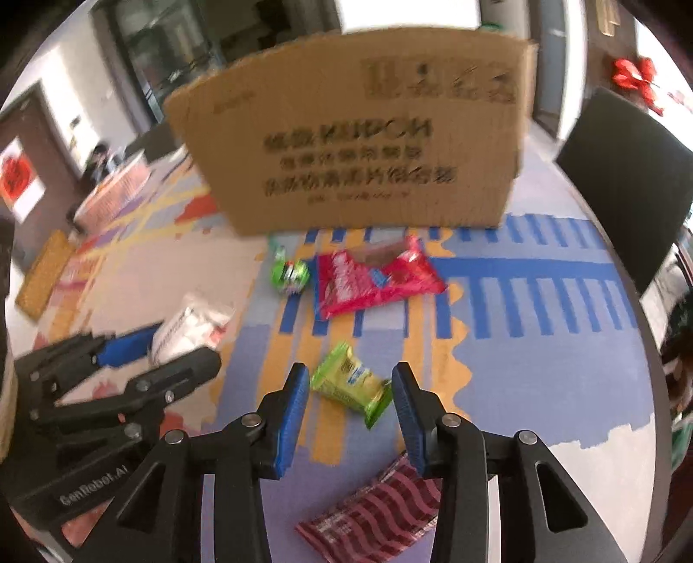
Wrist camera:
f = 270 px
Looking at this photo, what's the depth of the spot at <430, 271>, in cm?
approx. 16.1 cm
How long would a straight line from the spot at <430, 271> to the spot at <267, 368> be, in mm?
approx. 118 mm
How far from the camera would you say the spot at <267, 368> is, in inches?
approx. 6.2 in
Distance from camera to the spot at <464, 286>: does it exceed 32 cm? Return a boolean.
false
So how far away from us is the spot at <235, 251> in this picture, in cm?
approx. 22.6 cm
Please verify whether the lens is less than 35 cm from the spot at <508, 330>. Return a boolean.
true
